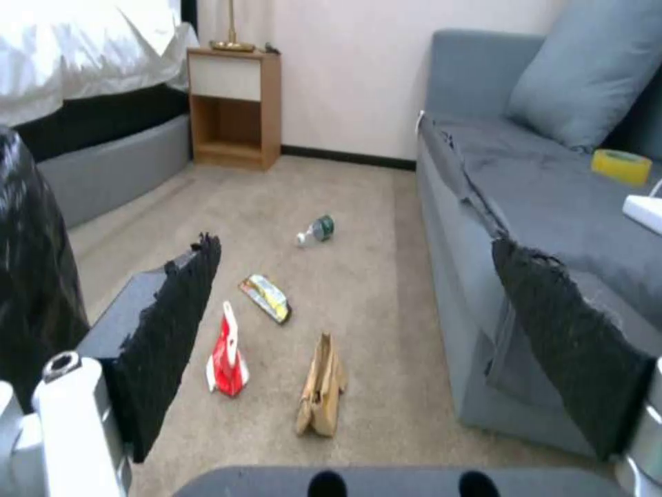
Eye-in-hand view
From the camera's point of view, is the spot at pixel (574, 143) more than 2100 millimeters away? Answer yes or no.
No

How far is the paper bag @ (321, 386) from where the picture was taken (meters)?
0.67

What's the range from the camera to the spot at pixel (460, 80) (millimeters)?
1666

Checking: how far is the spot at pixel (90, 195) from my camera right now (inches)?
48

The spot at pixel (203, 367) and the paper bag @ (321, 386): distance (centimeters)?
27

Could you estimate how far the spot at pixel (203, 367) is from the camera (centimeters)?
74

